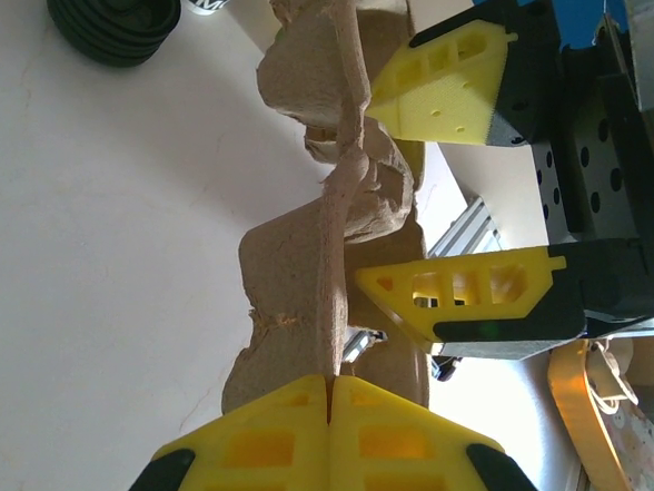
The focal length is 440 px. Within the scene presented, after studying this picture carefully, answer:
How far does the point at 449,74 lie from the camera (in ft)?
0.514

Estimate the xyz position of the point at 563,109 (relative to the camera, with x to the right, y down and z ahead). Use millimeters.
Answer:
(90, -52, 166)

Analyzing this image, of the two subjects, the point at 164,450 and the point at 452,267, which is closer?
the point at 164,450

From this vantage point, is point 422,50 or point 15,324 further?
point 15,324

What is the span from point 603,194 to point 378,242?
7.5 cm

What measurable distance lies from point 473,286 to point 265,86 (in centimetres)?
9.8

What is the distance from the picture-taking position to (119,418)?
1.064ft

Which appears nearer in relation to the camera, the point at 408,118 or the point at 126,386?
the point at 408,118

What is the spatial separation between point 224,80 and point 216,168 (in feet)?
0.344

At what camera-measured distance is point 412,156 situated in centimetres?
19.2

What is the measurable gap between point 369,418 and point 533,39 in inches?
5.41

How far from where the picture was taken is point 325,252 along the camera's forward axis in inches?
4.14

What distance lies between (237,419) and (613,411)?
0.977 m

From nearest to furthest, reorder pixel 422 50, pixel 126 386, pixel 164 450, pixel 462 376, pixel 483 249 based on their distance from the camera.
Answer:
1. pixel 164 450
2. pixel 422 50
3. pixel 126 386
4. pixel 462 376
5. pixel 483 249

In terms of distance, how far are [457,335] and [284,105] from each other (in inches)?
3.76

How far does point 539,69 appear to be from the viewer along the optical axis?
0.154 metres

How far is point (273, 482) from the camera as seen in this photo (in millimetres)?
59

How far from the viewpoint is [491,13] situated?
0.500 feet

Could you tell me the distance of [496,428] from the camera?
681mm

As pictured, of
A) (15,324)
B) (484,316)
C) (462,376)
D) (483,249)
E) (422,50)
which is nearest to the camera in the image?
(484,316)

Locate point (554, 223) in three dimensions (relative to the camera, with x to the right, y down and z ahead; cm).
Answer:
(8.9, -0.9, 17.2)

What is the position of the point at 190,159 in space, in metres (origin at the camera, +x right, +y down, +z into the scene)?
(-0.130, -0.082, 0.414)

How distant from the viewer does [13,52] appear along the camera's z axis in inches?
12.93
